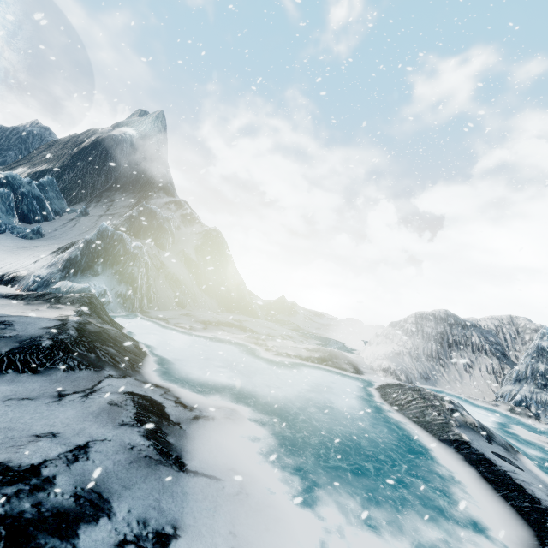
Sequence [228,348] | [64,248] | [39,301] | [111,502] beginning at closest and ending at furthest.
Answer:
[111,502]
[39,301]
[228,348]
[64,248]

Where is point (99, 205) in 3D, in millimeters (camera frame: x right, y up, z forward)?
(-22874, 8936, 35969)

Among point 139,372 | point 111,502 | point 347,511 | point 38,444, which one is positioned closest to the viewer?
point 111,502

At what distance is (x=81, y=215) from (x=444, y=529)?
132ft

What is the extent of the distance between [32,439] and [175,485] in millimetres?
2149

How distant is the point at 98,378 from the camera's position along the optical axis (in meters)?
6.78

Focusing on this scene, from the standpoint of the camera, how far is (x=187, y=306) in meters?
25.4

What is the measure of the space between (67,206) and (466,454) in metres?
43.1

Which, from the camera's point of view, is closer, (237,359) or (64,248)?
(237,359)

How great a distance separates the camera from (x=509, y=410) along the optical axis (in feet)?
46.5

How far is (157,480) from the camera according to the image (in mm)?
3971

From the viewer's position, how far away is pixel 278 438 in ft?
21.8

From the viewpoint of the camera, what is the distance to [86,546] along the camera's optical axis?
2787mm

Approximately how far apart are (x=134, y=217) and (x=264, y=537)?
3040 centimetres

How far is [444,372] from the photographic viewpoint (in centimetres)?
1797

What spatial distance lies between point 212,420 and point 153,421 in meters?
1.45

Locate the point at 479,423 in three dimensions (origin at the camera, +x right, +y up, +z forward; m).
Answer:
(7.09, -5.14, 9.43)

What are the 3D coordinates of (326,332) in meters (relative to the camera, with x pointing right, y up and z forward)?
(6.88, -7.66, 35.78)

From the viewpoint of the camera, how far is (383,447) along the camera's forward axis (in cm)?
756

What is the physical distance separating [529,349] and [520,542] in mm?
18544

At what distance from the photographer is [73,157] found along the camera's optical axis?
38375mm

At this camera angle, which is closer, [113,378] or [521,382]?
[113,378]
